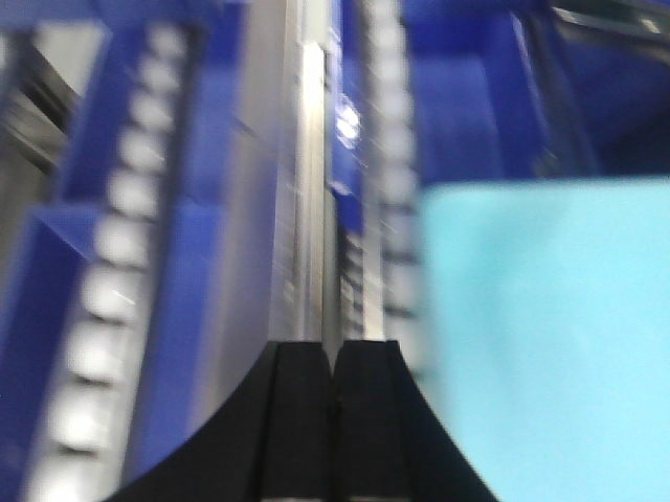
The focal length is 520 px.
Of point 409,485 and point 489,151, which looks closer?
point 409,485

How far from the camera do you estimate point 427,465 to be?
0.249 ft

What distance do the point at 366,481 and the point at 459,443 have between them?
0.222 meters

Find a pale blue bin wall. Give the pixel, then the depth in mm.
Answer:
[544,346], 296 mm

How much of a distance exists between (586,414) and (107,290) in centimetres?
27.7

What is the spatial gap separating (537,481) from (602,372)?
71 millimetres

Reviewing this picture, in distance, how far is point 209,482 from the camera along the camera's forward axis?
2.74 inches

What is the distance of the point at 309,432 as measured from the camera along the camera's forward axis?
8.4 cm

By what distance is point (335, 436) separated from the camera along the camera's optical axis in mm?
83

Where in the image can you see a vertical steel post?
(309, 188)

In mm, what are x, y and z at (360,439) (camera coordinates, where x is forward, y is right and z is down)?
(81, 6, 33)

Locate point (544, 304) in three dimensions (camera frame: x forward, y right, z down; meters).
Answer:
(0.304, 0.131, 0.045)

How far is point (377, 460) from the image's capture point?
76 mm

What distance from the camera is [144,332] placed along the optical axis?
29.6 centimetres

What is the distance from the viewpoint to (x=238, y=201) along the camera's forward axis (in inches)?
13.07

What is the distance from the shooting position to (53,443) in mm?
266

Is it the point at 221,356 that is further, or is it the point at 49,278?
the point at 49,278

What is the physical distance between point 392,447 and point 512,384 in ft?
0.768

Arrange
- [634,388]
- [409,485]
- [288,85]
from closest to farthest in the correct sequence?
[409,485]
[634,388]
[288,85]
